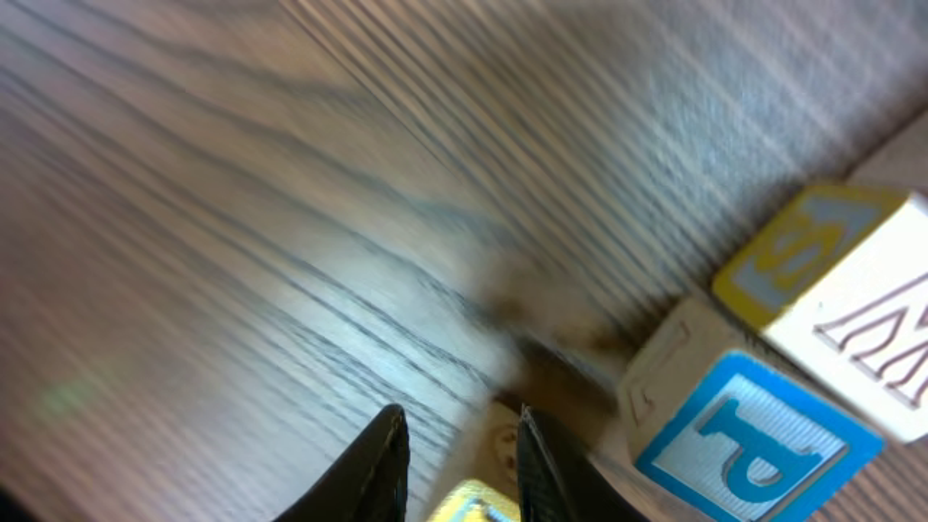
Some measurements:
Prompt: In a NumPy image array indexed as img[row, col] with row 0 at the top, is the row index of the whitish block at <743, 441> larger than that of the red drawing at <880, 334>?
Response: yes

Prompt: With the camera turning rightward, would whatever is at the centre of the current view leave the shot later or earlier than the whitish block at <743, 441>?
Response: earlier

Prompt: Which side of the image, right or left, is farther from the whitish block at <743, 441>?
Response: left

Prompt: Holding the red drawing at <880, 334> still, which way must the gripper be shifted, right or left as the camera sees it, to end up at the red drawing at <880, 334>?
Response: right

